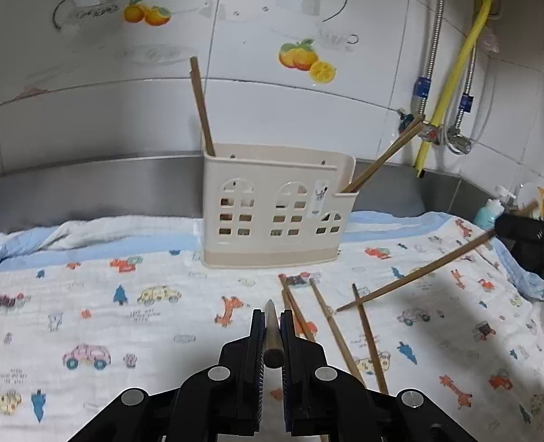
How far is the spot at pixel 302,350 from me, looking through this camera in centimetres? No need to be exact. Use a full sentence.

Along the camera's viewing axis, the spot at pixel 302,350 is 9 cm out.

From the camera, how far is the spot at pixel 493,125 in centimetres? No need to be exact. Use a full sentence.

The depth of the spot at pixel 493,125 is 51 cm.

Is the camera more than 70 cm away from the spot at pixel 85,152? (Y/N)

N

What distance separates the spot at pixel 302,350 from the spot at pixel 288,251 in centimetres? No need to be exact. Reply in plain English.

Straight-line distance, the spot at pixel 302,350 to the spot at pixel 288,251: 27 cm.

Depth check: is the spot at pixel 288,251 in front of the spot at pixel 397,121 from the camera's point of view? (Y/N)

Y

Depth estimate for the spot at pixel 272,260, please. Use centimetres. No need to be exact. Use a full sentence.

The camera sees the spot at pixel 272,260 at a depth of 36 cm.

